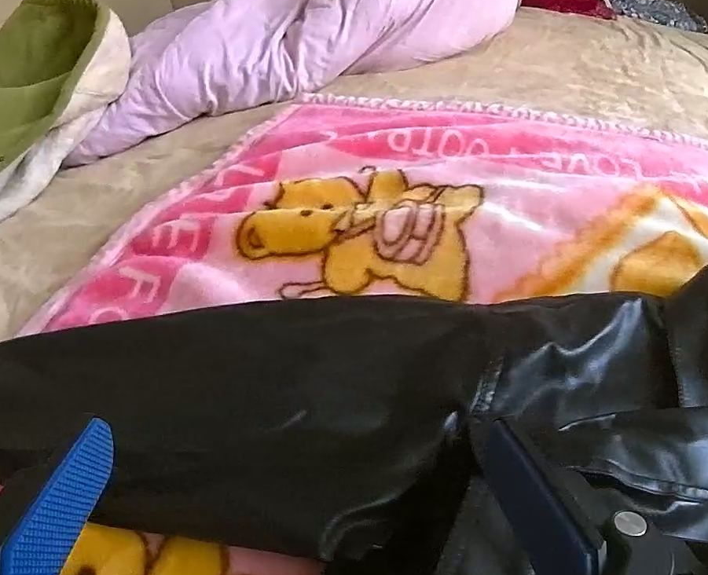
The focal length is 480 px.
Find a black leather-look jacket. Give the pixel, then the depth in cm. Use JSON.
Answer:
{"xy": [654, 443], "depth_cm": 19.2}

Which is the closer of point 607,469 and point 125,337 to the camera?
point 607,469

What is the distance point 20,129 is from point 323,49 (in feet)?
1.60

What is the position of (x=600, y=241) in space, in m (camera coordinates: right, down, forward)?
(0.210, -0.038, 0.370)

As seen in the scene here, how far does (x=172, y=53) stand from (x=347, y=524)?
71.7 cm

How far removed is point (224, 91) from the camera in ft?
2.29

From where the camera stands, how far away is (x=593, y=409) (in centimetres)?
24.1

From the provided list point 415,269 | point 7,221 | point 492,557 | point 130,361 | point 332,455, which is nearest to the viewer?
point 492,557

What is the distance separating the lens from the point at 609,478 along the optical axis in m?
0.18

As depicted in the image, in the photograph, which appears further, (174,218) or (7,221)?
(7,221)

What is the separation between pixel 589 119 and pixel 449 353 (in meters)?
0.48

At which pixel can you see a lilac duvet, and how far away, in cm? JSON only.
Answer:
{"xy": [301, 26], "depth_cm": 70.1}

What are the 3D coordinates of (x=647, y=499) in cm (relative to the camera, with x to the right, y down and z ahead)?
(13.9, 9.5, 17.7)

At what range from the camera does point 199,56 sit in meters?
0.67

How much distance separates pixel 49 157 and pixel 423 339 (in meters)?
0.65

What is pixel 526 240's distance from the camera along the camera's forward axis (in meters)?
0.38

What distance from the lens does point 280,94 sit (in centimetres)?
72.4

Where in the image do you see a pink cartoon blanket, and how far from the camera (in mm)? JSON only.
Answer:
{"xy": [458, 184], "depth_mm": 455}

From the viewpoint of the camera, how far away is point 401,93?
2.363 feet

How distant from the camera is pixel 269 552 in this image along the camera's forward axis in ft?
0.69
